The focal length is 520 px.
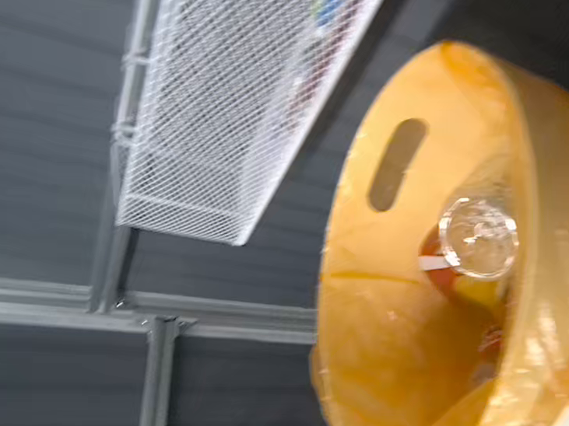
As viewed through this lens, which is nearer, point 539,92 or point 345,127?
point 539,92

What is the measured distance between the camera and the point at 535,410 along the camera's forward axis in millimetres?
213

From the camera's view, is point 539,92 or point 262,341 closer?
point 539,92

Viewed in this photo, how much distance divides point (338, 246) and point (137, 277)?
0.49 meters

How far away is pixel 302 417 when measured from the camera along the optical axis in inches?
36.21

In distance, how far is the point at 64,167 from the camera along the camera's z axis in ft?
2.14

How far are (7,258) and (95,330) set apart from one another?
15.4cm

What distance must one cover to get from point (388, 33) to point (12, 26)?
30.4 cm

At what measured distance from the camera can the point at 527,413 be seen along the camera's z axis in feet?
0.70

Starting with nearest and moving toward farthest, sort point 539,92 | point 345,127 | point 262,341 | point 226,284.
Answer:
point 539,92 < point 345,127 < point 226,284 < point 262,341

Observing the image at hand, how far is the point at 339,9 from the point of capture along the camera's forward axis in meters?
0.33

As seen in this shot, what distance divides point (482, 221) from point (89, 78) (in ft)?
1.22

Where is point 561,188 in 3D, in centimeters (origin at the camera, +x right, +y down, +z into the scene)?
(12.5, -1.1, 21.7)

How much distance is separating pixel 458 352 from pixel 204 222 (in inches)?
9.83

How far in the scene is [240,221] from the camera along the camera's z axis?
19.64 inches

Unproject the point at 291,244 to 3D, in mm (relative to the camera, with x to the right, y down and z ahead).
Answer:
(17, 45, 800)

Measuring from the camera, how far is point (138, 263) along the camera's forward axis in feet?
2.74

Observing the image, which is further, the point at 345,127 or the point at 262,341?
the point at 262,341

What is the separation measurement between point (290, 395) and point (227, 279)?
22.7 cm

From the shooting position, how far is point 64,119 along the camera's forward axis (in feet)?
1.94

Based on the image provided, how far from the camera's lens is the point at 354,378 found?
0.41 metres

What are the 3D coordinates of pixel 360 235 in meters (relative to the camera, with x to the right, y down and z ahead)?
(0.068, 0.019, 0.458)

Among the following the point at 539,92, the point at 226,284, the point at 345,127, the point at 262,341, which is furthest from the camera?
the point at 262,341
